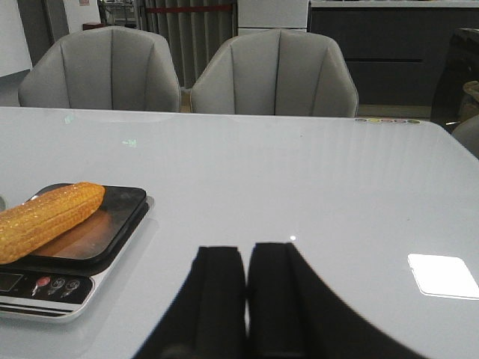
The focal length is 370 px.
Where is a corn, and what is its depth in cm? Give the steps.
Location: (32, 224)
Endpoints: (38, 198), (57, 236)
Size in the image = √((57 − 38)² + (236 − 198)²) = 42 px
Real size ≈ 4.3 cm
Depth = focal length × real size ÷ size in the image = 370 × 4.3 ÷ 42 = 37.9 cm
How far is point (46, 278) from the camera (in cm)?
34.2
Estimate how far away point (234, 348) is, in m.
0.073
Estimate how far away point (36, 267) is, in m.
0.355
